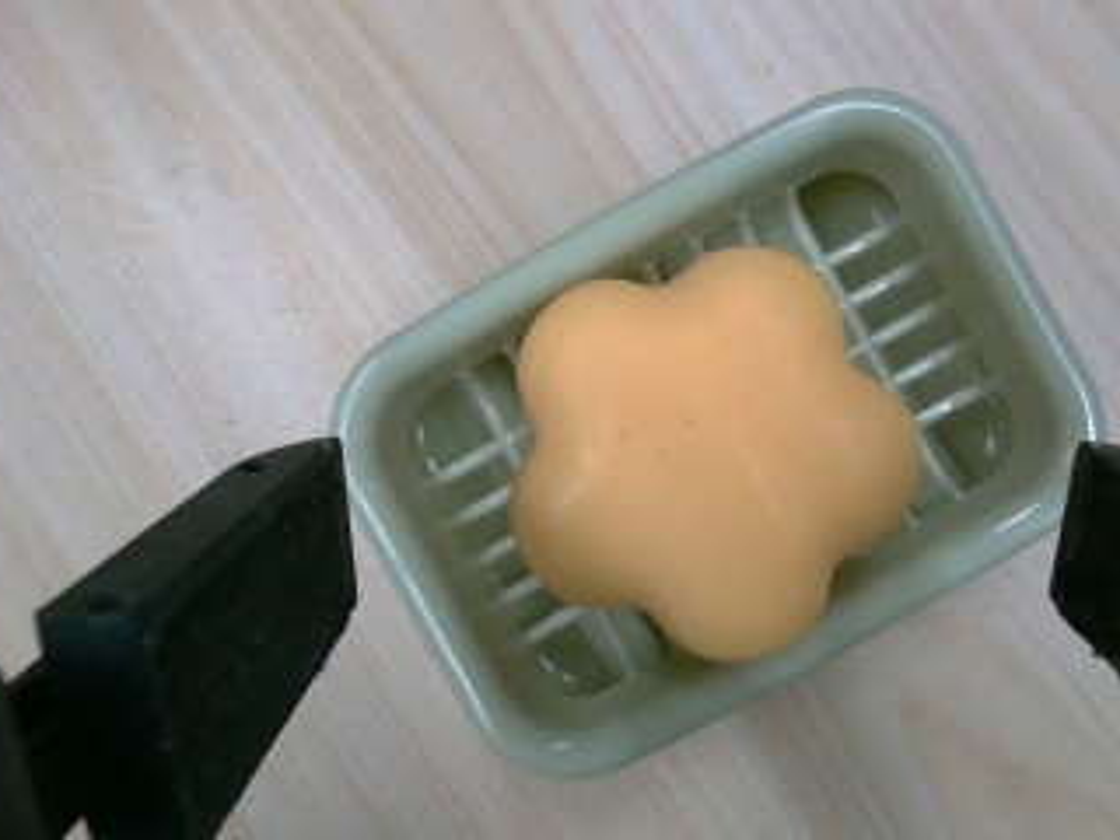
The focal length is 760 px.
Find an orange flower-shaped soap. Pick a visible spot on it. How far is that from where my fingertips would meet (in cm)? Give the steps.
Where the fingertips would meet: at (692, 463), depth ~ 11.2 cm
Orange flower-shaped soap: at (715, 453), depth ~ 11.1 cm
Forward = object depth - fingertip depth = 11.1 - 11.2 = -0.1 cm
Right of the fingertips ~ 0.3 cm
Down from the fingertips ~ -0.2 cm
Total distance = sqrt(forward**2 + right**2 + down**2) = sqrt((-0.1)**2 + 0.3**2 + (-0.2)**2) = 0.4 cm
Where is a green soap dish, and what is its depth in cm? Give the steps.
Position in the image: (421, 372)
Opposite edges: (406, 608), (1027, 263)
Apparent span = sqrt((1027 - 406)**2 + (608 - 263)**2) = 710 px
Actual span ~ 12.1 cm
Depth = focal length * actual span / apparent span = 760 * 12.1 / 710 = 13.0 cm
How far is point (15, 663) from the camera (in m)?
0.17
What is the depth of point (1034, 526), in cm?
13.0
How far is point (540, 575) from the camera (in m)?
0.12
